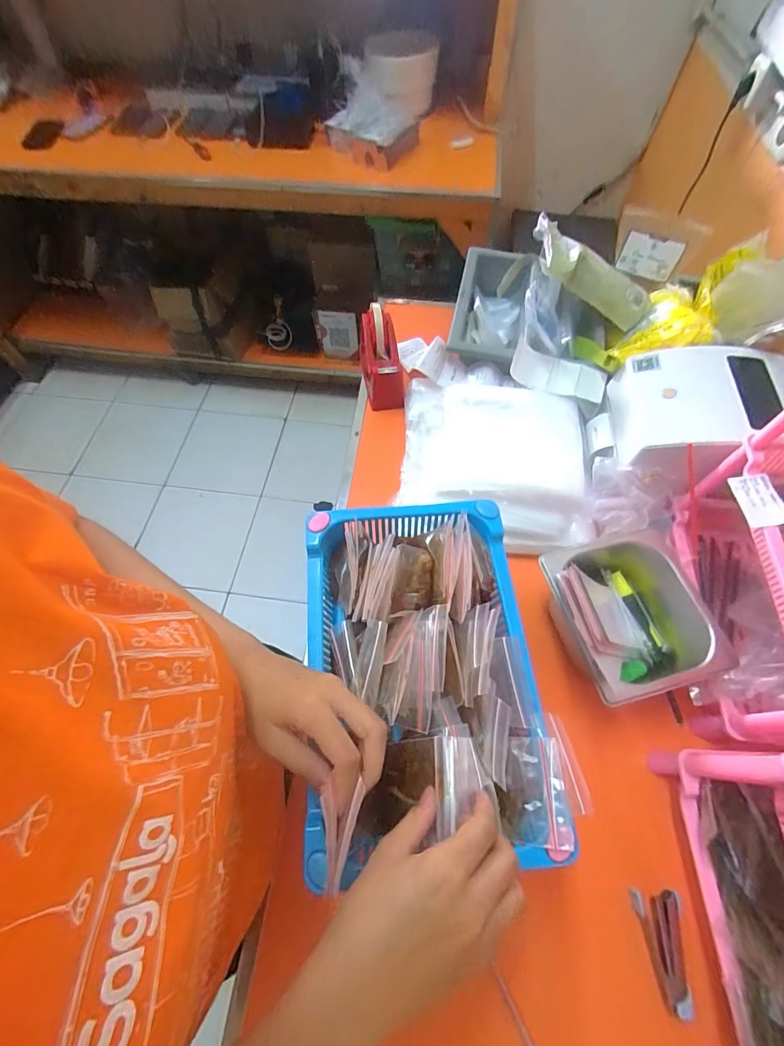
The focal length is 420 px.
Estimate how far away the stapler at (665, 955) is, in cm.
41.2
